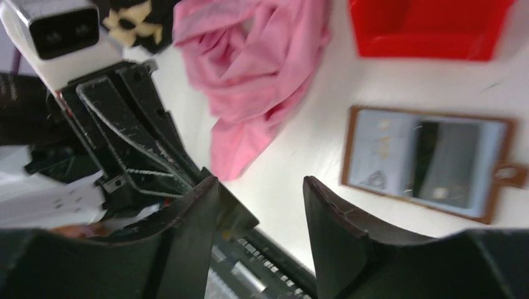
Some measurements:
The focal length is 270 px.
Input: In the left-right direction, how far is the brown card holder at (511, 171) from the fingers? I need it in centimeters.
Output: right 22.8cm
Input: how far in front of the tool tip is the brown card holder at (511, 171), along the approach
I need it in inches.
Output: 2.3in
